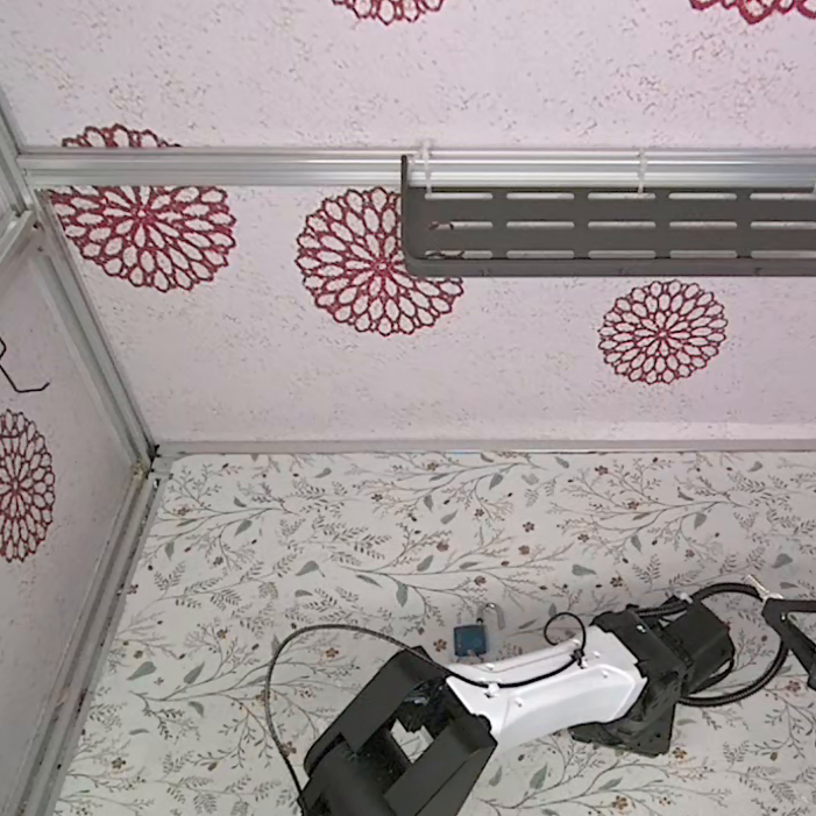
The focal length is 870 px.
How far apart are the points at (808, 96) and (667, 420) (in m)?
0.472
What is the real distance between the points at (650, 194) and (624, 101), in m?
0.098
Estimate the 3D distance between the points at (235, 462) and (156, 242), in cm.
30.9
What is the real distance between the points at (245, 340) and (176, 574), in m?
0.317
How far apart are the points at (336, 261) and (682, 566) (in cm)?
57.3
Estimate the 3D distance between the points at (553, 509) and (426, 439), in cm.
23.1
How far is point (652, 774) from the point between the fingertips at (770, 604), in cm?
30.5
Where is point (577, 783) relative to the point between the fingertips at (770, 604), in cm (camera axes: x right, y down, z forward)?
-14.2, 20.8, 20.9
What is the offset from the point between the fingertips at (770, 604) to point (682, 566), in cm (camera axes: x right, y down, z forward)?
0.5, -1.5, 39.9
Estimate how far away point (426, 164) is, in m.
0.931
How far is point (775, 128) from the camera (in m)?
0.935
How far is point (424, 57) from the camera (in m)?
0.874
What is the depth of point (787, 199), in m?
0.996
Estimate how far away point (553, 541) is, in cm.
113.7
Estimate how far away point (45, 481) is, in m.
1.040
